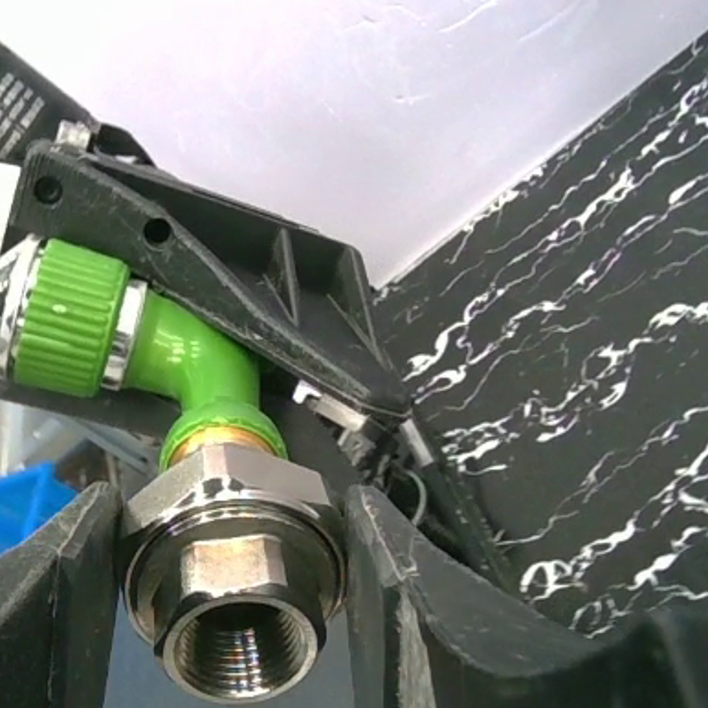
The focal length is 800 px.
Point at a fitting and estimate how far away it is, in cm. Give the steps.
Pixel: (228, 562)
Endpoints: (232, 444), (232, 703)
Apparent span = 703 - 444 = 259 px
Real span ≈ 4.4 cm
Distance = focal length · real span / apparent span = 800 · 4.4 / 259 = 13.6 cm
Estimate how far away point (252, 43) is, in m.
0.700
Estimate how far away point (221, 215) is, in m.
0.235
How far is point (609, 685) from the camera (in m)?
0.043
